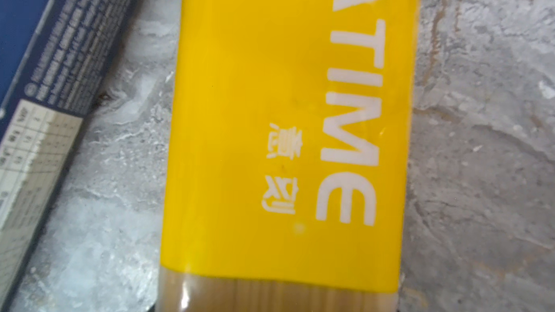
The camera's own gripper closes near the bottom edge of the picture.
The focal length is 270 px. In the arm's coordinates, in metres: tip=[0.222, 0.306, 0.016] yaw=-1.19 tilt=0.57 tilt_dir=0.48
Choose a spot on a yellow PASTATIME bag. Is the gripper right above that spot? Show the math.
Yellow PASTATIME bag: at (286, 129)
Going straight down, the gripper lands at: (271, 304)
Offset right in the image ≈ 0.005 m
Offset up in the image ≈ 0.054 m
Image right, in the arm's axes = (cos(yaw), sin(yaw)) = (cos(-1.19), sin(-1.19)) = (0.372, -0.928)
Image up, in the arm's axes = (-sin(yaw), cos(yaw)) = (0.928, 0.372)
Move = offset right * image right + offset up * image up = 0.005 * (0.372, -0.928) + 0.054 * (0.928, 0.372) = (0.052, 0.015) m
Goal = tip + move = (0.222, 0.306) + (0.052, 0.015) = (0.274, 0.321) m
Length of the move = sqrt(0.052^2 + 0.015^2) = 0.054 m
Lined up (within 0.02 m)? 0.054 >= 0.02, so no
